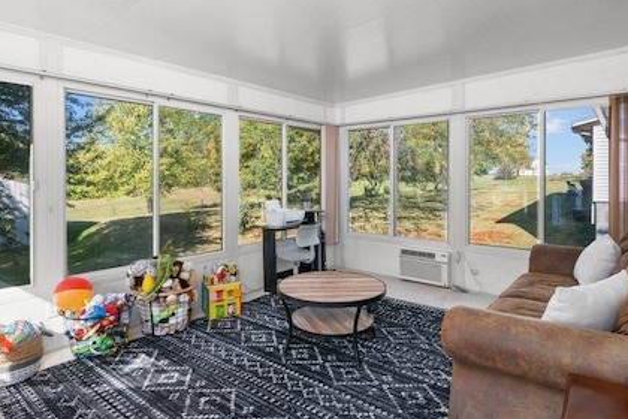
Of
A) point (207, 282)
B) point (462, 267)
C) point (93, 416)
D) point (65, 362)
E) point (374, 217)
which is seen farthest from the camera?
point (374, 217)

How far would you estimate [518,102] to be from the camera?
393 centimetres

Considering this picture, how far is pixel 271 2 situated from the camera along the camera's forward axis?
2.38 m

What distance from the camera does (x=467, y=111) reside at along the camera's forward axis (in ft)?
14.2

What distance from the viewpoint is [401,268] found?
4.92 meters

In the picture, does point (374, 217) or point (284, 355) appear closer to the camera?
point (284, 355)

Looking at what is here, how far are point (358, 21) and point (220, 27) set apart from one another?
3.43 feet

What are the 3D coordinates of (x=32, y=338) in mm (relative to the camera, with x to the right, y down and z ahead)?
(-1922, 870, 2617)

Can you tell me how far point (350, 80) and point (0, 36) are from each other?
10.4 feet

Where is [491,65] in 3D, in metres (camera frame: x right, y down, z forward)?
(1.82, -1.49, 3.79)

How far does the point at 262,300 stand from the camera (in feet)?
14.0

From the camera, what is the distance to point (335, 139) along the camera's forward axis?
5.58m

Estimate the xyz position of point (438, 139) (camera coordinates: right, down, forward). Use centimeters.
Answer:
(157, -89, 470)

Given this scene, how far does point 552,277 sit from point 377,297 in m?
1.51

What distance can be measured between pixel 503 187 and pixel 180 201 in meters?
3.56

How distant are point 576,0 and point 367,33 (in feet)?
4.62

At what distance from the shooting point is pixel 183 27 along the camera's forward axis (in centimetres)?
278

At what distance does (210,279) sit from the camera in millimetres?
3741

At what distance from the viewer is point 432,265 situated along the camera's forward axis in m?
4.65

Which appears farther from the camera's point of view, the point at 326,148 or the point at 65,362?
the point at 326,148

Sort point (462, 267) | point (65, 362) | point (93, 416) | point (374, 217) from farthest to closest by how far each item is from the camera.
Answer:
point (374, 217)
point (462, 267)
point (65, 362)
point (93, 416)

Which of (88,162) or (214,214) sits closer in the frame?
(88,162)

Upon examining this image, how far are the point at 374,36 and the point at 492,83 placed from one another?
188 cm
